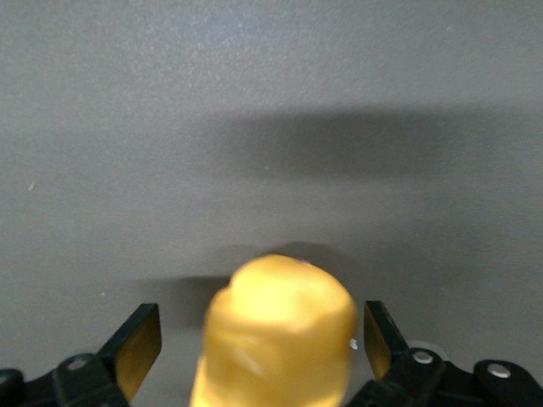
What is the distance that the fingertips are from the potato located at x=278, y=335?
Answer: The potato located at x=278, y=335 is 34 mm away.
